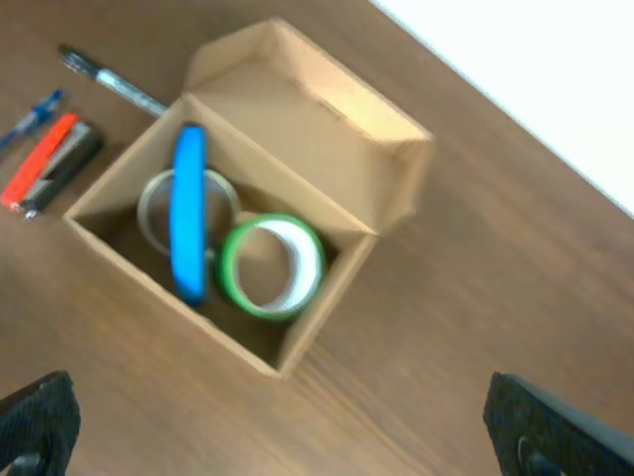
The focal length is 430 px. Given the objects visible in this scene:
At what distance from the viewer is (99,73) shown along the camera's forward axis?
1.366ft

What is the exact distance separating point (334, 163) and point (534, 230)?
285 mm

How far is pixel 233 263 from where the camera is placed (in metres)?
0.35

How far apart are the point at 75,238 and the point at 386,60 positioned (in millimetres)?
409

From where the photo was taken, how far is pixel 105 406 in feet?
1.16

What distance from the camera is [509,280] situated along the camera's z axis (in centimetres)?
49.8

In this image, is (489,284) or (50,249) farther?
(489,284)

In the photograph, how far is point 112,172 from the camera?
307 mm

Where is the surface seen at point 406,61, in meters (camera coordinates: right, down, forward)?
(0.110, -0.220, 0.542)

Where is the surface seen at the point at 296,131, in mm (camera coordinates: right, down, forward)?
(-19, -96, 387)

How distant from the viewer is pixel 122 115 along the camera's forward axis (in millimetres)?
423

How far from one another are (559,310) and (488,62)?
0.30m

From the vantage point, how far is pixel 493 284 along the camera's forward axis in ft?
1.61

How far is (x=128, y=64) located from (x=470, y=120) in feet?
1.33

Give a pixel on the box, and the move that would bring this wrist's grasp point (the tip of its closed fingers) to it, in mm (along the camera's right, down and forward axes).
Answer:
(169, 296), offset (-97, 7, 202)

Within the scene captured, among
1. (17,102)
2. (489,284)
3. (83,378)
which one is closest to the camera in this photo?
(83,378)

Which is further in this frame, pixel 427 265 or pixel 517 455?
pixel 427 265

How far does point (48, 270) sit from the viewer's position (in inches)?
14.44
